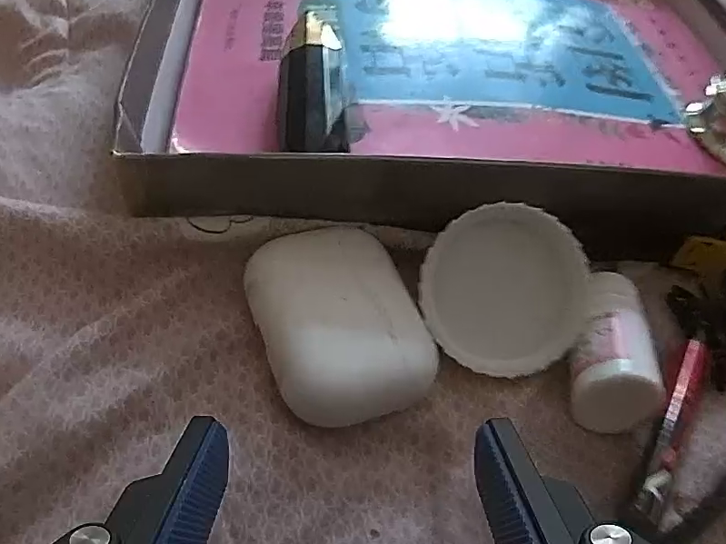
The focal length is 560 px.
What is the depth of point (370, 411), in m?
0.142
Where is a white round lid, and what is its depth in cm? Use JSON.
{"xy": [503, 278], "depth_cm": 15.6}
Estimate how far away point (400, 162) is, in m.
0.149
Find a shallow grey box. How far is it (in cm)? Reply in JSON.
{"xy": [620, 212], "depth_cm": 17.5}
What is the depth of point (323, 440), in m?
0.143
